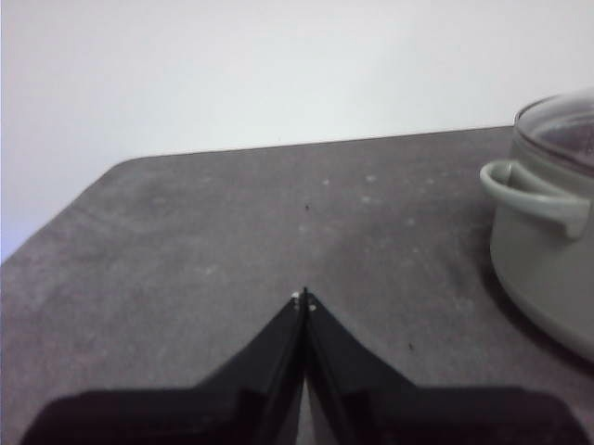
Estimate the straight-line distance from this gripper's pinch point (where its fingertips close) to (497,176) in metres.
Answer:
0.21

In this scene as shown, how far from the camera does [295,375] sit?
0.11 metres

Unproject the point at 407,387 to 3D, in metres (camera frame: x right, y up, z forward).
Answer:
(0.020, -0.031, 0.080)

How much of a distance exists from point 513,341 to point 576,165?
0.446 ft

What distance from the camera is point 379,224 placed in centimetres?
48.5

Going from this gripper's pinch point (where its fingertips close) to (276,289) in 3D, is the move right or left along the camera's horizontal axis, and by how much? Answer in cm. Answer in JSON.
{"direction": "left", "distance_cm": 2.5}

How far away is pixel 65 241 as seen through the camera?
518mm

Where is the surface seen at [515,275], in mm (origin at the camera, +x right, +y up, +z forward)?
(151, -38, 303)

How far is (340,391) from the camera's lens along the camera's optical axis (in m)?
0.08

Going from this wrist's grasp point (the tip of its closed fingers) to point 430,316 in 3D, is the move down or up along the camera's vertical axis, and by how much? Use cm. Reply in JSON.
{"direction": "down", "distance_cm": 4.8}

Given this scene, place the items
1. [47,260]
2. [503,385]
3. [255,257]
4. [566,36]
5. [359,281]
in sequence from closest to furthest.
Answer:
1. [503,385]
2. [359,281]
3. [255,257]
4. [47,260]
5. [566,36]

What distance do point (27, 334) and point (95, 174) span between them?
0.51m

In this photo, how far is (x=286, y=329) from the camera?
10.5cm

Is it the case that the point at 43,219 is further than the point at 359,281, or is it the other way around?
the point at 43,219

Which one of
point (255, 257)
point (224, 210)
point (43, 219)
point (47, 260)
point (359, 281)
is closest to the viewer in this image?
point (359, 281)

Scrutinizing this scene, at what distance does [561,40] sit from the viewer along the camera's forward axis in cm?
72.0

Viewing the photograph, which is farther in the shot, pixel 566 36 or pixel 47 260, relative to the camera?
pixel 566 36

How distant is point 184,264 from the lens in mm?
444

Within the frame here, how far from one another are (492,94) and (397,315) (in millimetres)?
584

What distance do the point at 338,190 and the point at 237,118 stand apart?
0.968 feet

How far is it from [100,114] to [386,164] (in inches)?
20.35

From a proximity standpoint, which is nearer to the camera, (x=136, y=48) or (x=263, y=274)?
(x=263, y=274)

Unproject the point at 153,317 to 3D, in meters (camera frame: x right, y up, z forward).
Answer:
(-0.131, -0.083, 0.369)

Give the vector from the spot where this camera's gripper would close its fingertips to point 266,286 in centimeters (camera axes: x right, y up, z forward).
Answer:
(-3.5, -3.3, 26.1)

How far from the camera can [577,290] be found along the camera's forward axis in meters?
0.25

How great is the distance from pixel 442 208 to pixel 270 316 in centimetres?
26.5

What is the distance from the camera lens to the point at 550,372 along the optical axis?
279mm
